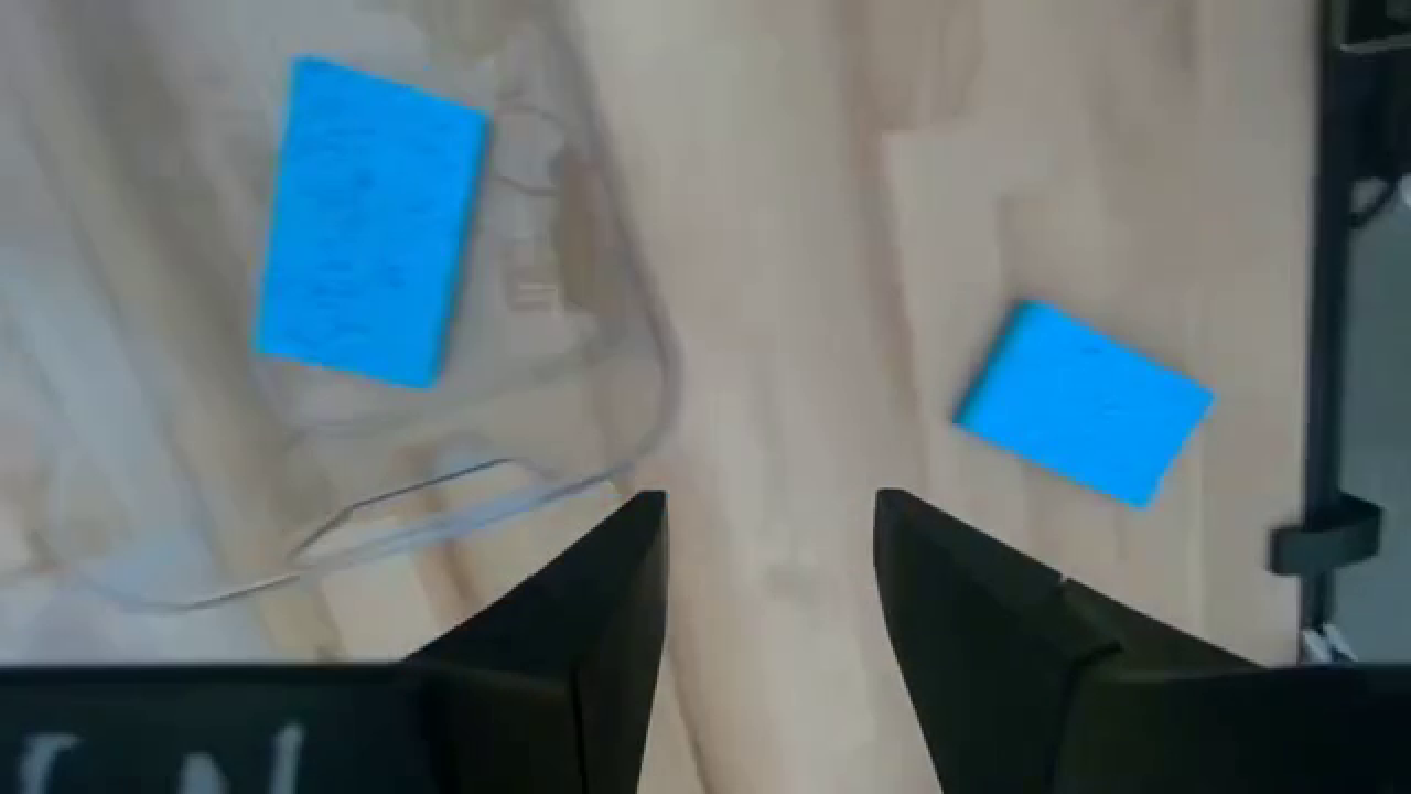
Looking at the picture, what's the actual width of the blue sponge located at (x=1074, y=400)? approx. 6.1 centimetres
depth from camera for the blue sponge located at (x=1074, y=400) approx. 31.3 centimetres
